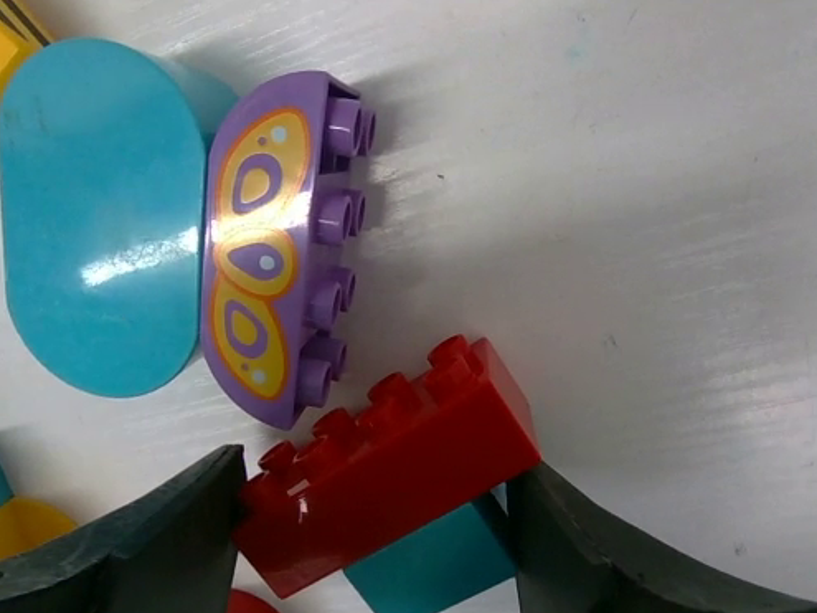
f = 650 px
Operator: On the screen, to get to the teal block at (433,574), which vertical direction does the purple brick at (271,240) need to take? Return JSON.
Robot: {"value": "down"}
Operator: Horizontally in the photo, is the path from the teal block at (433,574) to the purple brick at (271,240) to the right or to the left? Return JSON.
Robot: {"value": "left"}
Operator: Image question: is the red brick at (387,471) up or down from the teal block at (433,574)? Return JSON.
Robot: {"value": "up"}
